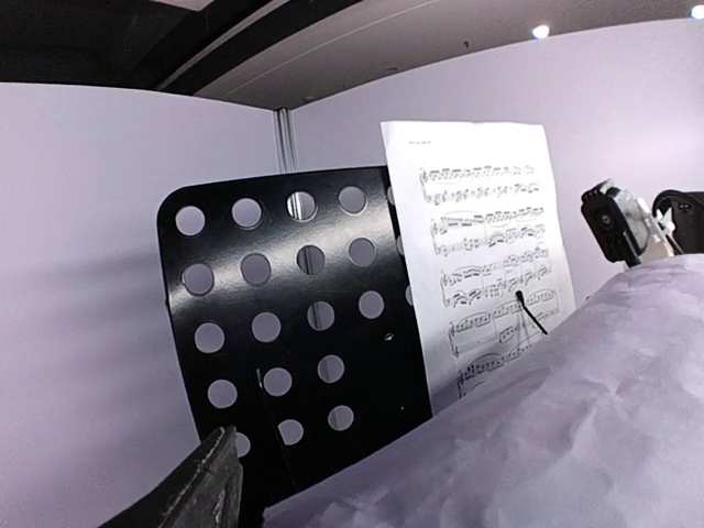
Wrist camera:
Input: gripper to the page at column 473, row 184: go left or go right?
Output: right
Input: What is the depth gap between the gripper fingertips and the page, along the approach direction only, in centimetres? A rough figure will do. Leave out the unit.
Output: 28
